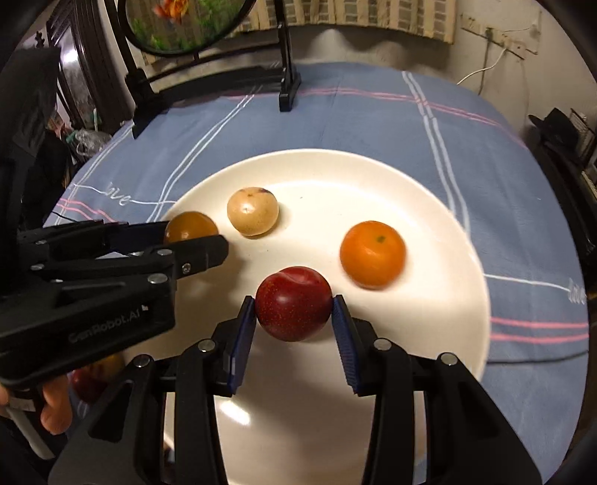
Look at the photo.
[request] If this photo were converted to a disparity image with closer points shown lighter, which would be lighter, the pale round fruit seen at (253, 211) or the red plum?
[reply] the red plum
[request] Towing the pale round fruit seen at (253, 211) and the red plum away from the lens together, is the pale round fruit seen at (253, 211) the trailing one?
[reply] no
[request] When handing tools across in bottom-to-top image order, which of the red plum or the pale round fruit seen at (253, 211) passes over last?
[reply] the pale round fruit
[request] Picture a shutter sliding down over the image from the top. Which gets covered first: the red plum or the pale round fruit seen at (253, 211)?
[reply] the pale round fruit
